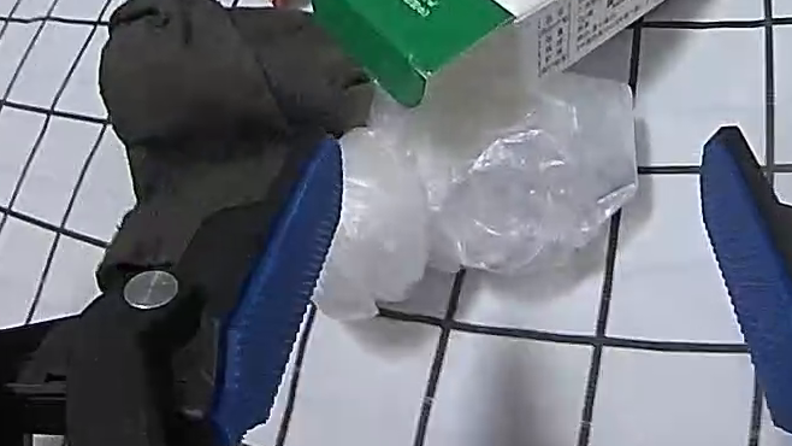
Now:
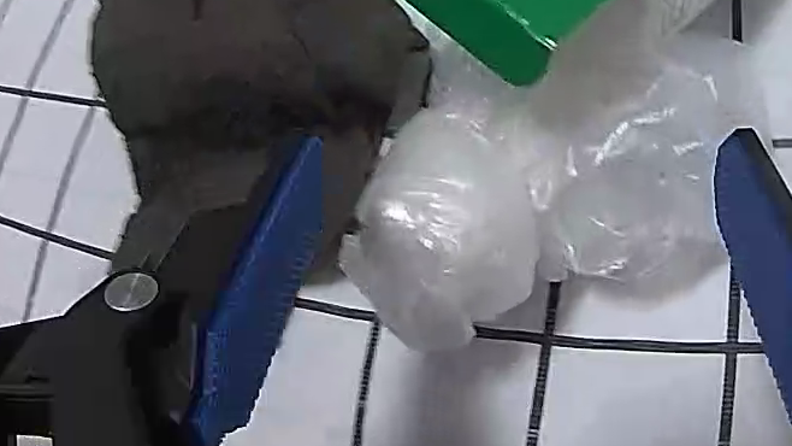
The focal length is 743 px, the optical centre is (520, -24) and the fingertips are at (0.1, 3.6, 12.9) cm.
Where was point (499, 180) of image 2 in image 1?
[396, 183]
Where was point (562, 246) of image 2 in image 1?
[451, 242]
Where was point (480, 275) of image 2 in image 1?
[376, 260]
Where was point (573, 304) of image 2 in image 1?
[472, 294]
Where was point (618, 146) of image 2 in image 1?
[488, 160]
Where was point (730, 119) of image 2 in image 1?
[593, 144]
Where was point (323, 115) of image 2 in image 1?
[280, 131]
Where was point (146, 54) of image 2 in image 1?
[144, 80]
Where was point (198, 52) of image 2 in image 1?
[184, 79]
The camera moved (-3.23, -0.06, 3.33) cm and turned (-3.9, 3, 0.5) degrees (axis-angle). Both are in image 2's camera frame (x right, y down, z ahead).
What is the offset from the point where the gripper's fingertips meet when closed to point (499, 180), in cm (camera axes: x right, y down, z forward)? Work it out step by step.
Same point in image 1: (396, 183)
Lens distortion: small
Corrected for the turn = (396, 183) rotated by (3.9, -3, -0.5) degrees = (360, 132)
Parallax in x = 360 - 499 = -139 px
Pixels from centre = 360 - 520 = -160 px
Depth = (focal length * move right - pixels from centre * move ahead) / parallax = (743 * (-3.23) - (-160) * 3.33) / (-139) = (-2399.89 - (-532.8)) / (-139) = -1867.09 / (-139) = 13.4 cm
Right of the camera = (x - centre x) * depth / focal length = (499 - 520) * 13.4 / 743 = -0.4 cm
Down from the camera = (y - centre y) * depth / focal length = (180 - (-24)) * 13.4 / 743 = 3.7 cm
From the fingertips = (right, down, depth) - fingertips = (-0.4, 3.7, 13.4) - (0.1, 3.6, 12.9) = (-0.5, 0.1, 0.5) cm
Between the fingers? maybe
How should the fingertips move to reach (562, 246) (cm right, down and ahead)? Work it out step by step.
Same point in image 1: (451, 242)
Lens distortion: small
Corrected for the turn = (451, 242) rotated by (3.9, -3, -0.5) degrees = (416, 188)
Parallax in x = 416 - 562 = -146 px
Pixels from centre = 416 - 520 = -104 px
Depth = (focal length * move right - pixels from centre * move ahead) / parallax = (743 * (-3.23) - (-104) * 3.33) / (-146) = (-2399.89 - (-346.32)) / (-146) = -2053.57 / (-146) = 14.1 cm
Right of the camera: about 0.8 cm
Down from the camera: about 5.3 cm
From the fingertips = (right, down, depth) - fingertips = (0.8, 5.3, 14.1) - (0.1, 3.6, 12.9) = (0.7, 1.7, 1.2) cm
Between the fingers? no
